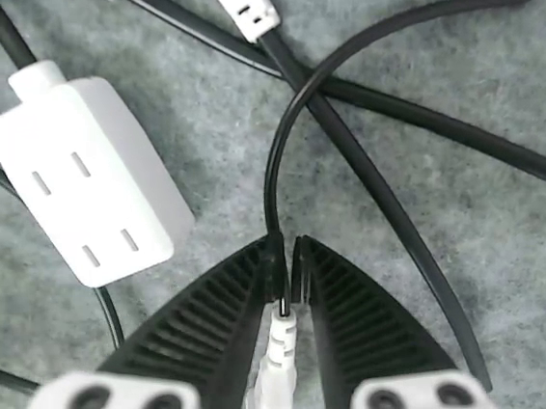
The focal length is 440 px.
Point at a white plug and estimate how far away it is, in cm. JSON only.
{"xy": [80, 160], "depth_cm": 10.8}
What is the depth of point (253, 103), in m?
0.12
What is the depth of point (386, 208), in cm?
11.8
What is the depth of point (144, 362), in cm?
8.1
